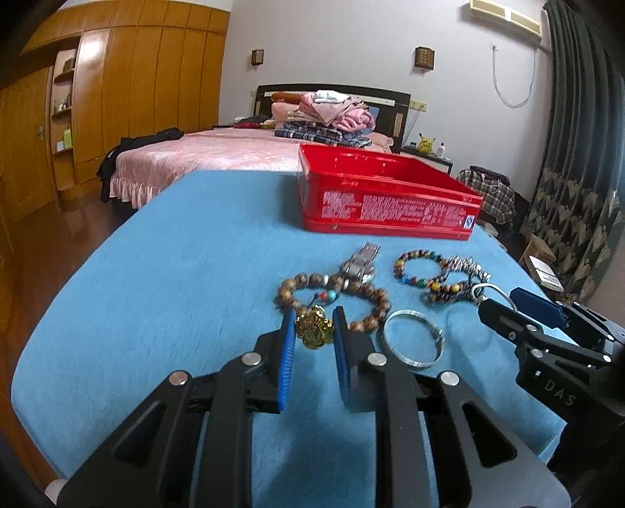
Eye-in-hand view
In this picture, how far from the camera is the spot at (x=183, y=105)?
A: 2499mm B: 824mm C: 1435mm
A
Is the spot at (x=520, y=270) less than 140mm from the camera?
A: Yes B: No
B
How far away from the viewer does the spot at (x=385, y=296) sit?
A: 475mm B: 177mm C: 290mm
B
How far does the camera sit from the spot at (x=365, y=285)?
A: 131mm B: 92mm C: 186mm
C
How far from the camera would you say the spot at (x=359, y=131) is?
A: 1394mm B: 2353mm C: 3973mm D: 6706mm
A
